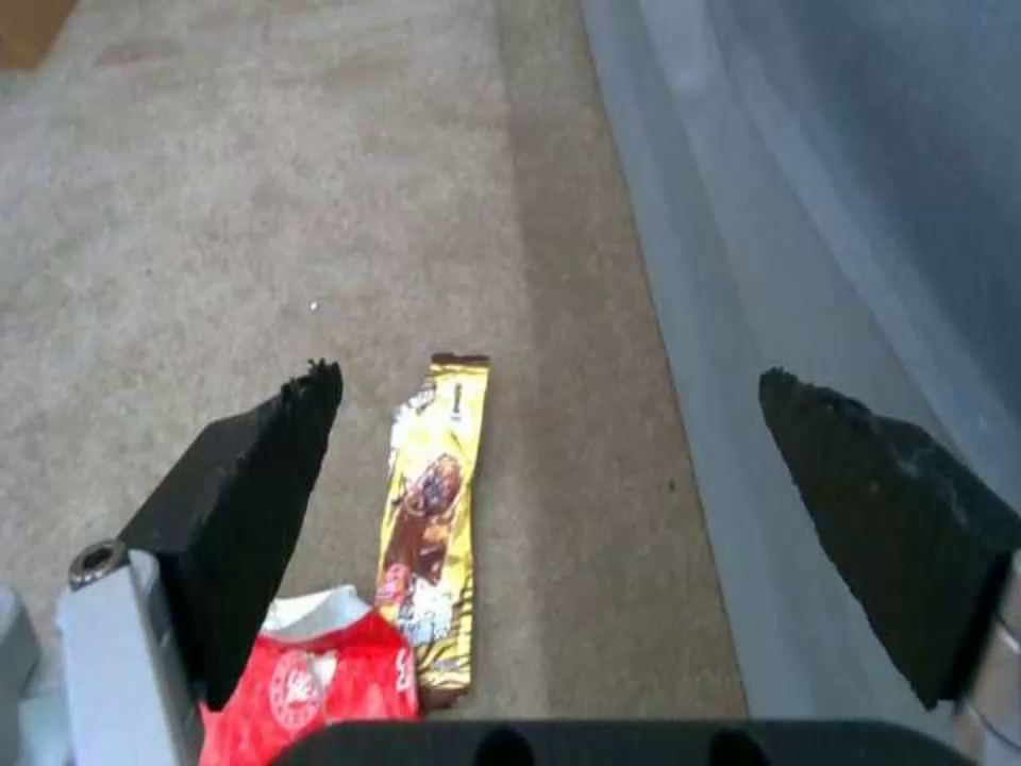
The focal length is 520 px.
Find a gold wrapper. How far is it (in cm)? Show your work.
Pixel: (427, 576)
Endpoints: (382, 527), (470, 532)
Span in the image = √((470 − 382)² + (532 − 527)²) = 88 px
Real span ≈ 6.9 cm
Depth = focal length × real span / span in the image = 520 × 6.9 / 88 = 40.8 cm
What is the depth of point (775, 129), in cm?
20.2
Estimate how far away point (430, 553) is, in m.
0.385
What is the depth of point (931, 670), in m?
0.079
